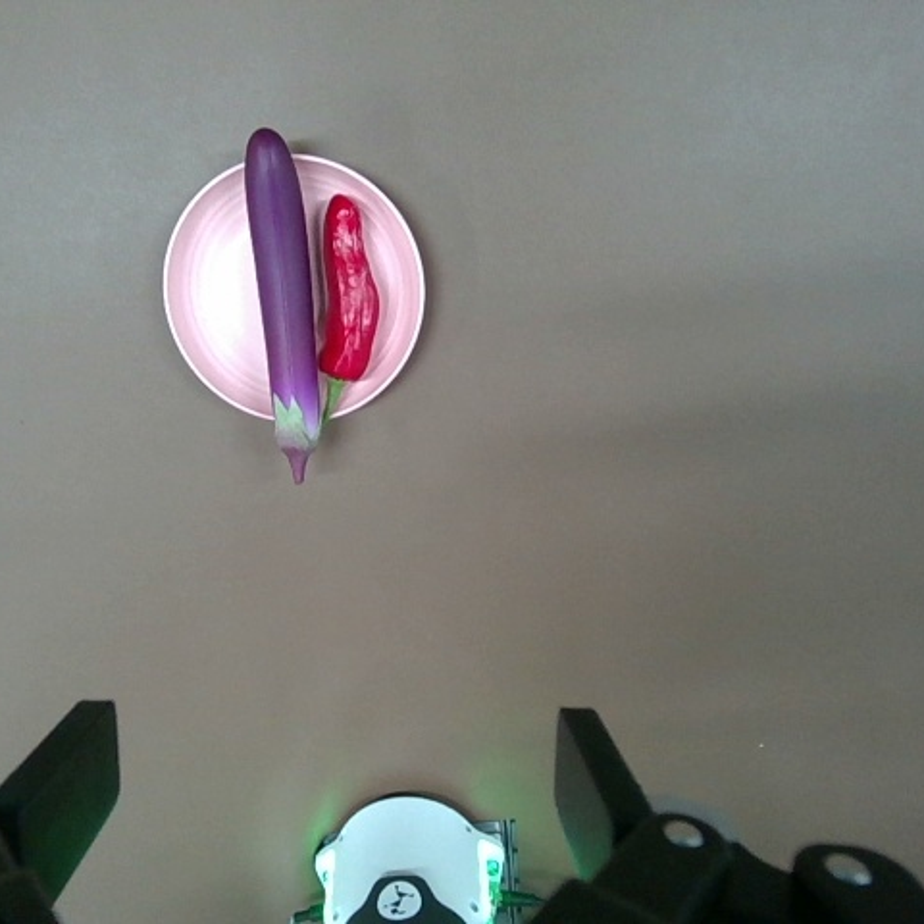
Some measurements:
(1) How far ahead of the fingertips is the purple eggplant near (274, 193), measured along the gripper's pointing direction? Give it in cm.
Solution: 36.4
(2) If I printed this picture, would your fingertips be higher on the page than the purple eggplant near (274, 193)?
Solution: no
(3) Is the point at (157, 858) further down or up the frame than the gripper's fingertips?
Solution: down
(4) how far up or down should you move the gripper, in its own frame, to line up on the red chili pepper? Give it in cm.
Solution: 16.3 up
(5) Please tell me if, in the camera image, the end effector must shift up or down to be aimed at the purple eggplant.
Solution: up
